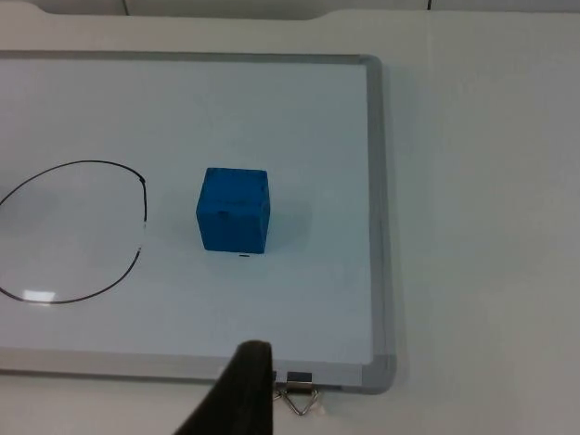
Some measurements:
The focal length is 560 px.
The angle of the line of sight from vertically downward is 41 deg.
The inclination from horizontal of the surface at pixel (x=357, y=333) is 1 deg.
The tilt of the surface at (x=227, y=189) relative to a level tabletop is 1 deg.
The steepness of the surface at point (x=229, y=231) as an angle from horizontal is 89 deg.
